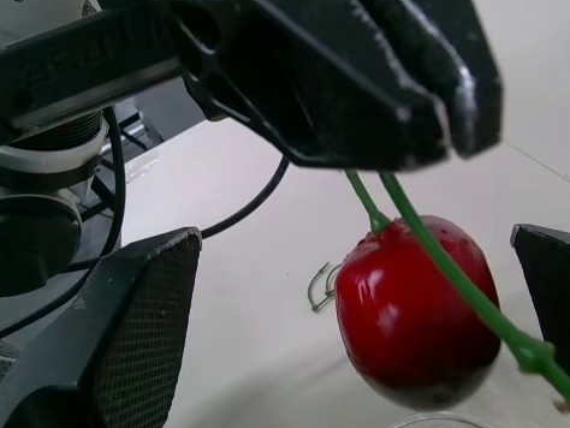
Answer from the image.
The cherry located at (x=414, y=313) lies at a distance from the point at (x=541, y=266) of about 1.1 in.
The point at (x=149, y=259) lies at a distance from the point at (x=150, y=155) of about 27.7 in.
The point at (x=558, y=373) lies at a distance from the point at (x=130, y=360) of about 2.3 in.
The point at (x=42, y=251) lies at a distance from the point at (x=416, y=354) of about 8.5 in.
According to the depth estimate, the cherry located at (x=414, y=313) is 3.0 in from the camera.
